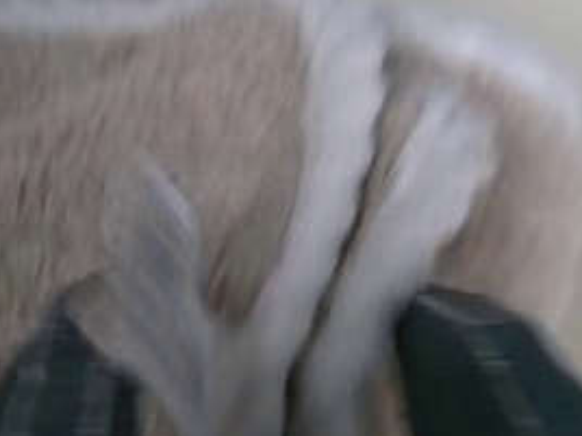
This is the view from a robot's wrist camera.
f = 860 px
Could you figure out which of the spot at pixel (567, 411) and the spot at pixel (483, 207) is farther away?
That's the spot at pixel (483, 207).

